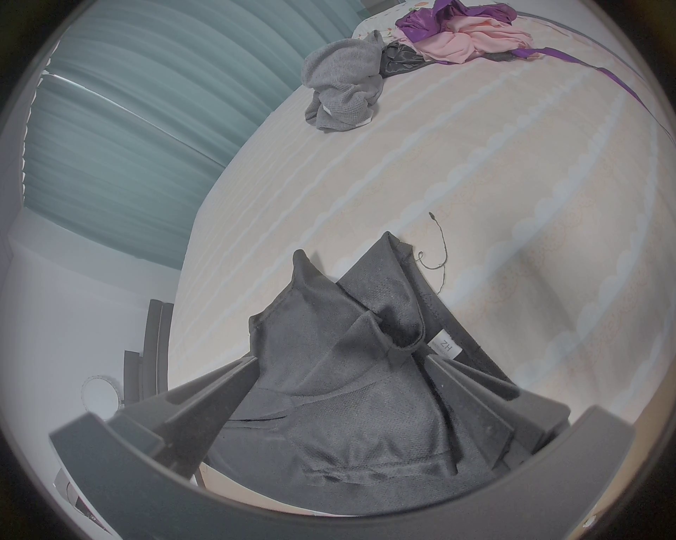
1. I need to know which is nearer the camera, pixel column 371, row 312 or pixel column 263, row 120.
That's pixel column 371, row 312.
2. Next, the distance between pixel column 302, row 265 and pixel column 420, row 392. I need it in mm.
Straight line: 151 millimeters.
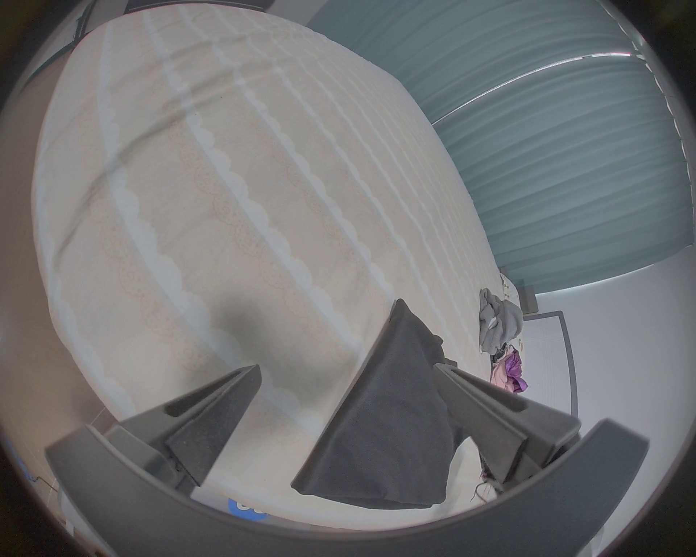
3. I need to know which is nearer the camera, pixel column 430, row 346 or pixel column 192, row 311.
That's pixel column 192, row 311.
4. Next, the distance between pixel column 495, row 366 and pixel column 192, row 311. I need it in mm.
Straight line: 816 millimeters.
